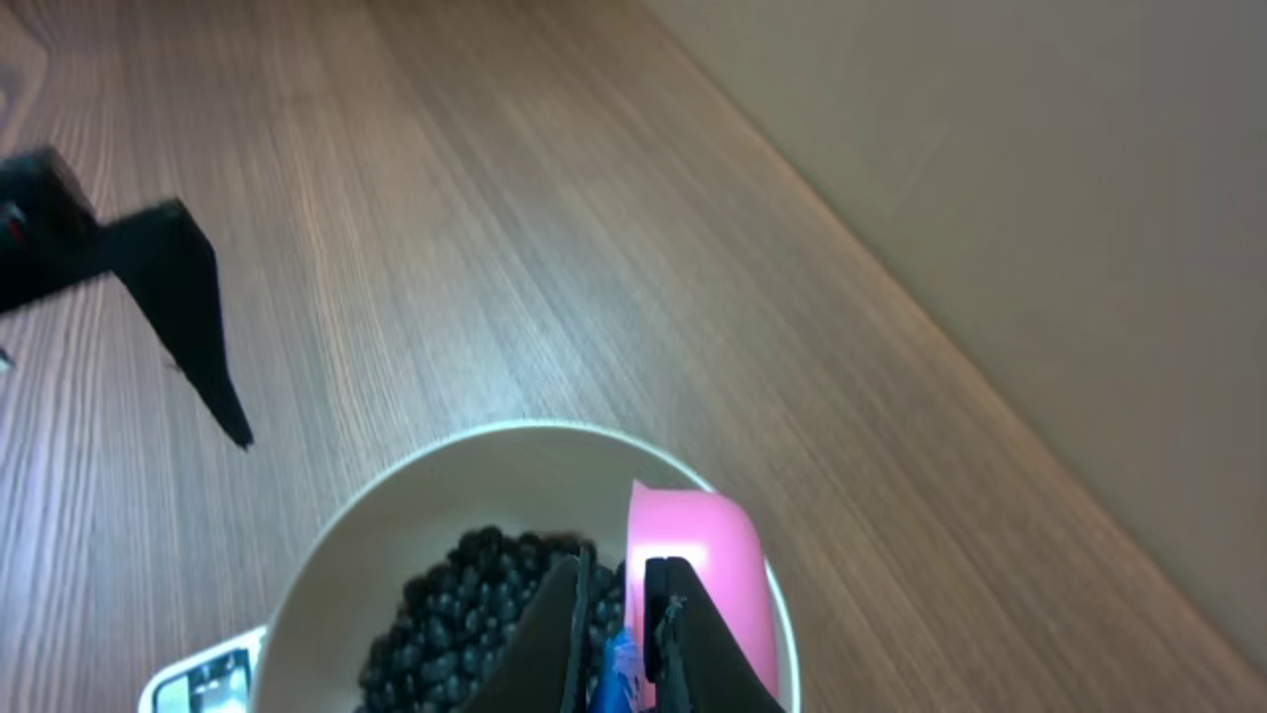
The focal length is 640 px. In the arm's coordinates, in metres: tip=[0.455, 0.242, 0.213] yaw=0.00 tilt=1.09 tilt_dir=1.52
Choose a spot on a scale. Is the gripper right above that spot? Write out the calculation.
Scale: pixel (200, 684)
Where the gripper would land: below the image
Gap right in the image: about -0.155 m
Gap up in the image: about 0.021 m
Image right, in the arm's axes = (cos(yaw), sin(yaw)) = (cos(0.00), sin(0.00)) = (1.000, 0.000)
Image up, in the arm's axes = (-sin(yaw), cos(yaw)) = (0.000, 1.000)
Move = gap right * image right + gap up * image up = -0.155 * (1.000, 0.000) + 0.021 * (0.000, 1.000) = (-0.155, 0.021) m
Target = tip + move = (0.455, 0.242) + (-0.155, 0.021) = (0.300, 0.263) m
Distance to move = sqrt((-0.155)^2 + 0.021^2) = 0.156 m
Lined up (within 0.02 m)? 0.156 >= 0.02, so no
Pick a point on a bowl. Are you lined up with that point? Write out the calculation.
Bowl: pixel (535, 476)
Where the gripper would land: below the image
Gap right in the image: about -0.024 m
Gap up in the image: about 0.092 m
Image right, in the arm's axes = (cos(yaw), sin(yaw)) = (cos(0.00), sin(0.00)) = (1.000, 0.000)
Image up, in the arm's axes = (-sin(yaw), cos(yaw)) = (0.000, 1.000)
Move = gap right * image right + gap up * image up = -0.024 * (1.000, 0.000) + 0.092 * (0.000, 1.000) = (-0.024, 0.092) m
Target = tip + move = (0.455, 0.242) + (-0.024, 0.092) = (0.431, 0.334) m
Distance to move = sqrt((-0.024)^2 + 0.092^2) = 0.095 m
Lined up (within 0.02 m)? 0.095 >= 0.02, so no
